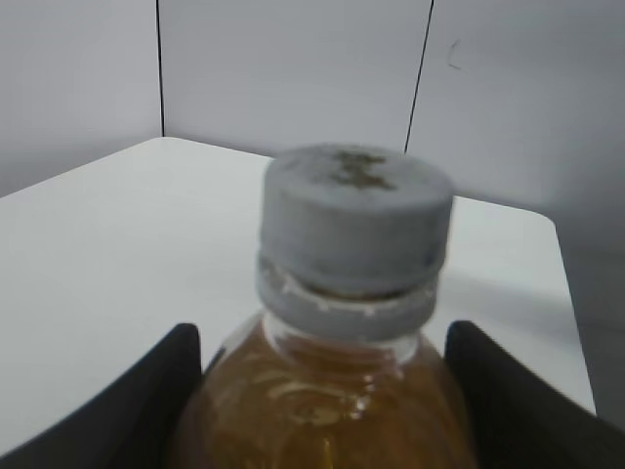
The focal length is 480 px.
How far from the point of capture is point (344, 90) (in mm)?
639

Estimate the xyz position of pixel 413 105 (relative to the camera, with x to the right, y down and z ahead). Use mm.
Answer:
(130, -146, 618)

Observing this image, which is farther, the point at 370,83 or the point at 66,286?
the point at 370,83

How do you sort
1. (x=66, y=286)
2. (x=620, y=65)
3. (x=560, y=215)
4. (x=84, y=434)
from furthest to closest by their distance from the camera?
1. (x=560, y=215)
2. (x=620, y=65)
3. (x=66, y=286)
4. (x=84, y=434)

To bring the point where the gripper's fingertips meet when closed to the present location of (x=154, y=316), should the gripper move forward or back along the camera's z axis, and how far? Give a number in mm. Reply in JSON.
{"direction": "forward", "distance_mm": 243}

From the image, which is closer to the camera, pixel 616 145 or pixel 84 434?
pixel 84 434

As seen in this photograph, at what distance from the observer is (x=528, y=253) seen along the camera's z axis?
0.507m

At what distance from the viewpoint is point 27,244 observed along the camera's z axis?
0.432m

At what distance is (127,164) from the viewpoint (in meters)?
0.615

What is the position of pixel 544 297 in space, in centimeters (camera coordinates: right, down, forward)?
(20.9, 7.1, 43.7)

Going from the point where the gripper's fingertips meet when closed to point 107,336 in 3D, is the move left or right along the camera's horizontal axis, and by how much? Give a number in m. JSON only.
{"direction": "left", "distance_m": 0.146}

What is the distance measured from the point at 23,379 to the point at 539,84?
57.5cm

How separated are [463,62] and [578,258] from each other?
29.1 cm

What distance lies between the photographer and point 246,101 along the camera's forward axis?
68.7cm

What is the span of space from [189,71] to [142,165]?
0.170m

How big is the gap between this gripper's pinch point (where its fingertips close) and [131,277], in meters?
0.324

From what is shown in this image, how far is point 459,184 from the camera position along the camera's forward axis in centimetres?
63.8

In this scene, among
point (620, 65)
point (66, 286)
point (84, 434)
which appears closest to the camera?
point (84, 434)

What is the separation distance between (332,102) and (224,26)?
179 millimetres

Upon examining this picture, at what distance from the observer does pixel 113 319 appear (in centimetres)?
35.6

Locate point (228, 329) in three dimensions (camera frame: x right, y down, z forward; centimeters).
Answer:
(-6.3, 8.2, 35.6)

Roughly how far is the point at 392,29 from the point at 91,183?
0.402m

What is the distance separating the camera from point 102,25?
615 mm

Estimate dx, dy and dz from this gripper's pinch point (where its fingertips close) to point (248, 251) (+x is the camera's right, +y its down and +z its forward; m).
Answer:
(-0.064, -0.004, 0.336)

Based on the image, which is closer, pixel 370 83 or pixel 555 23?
pixel 555 23

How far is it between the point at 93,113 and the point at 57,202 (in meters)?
0.180

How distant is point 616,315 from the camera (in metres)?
0.632
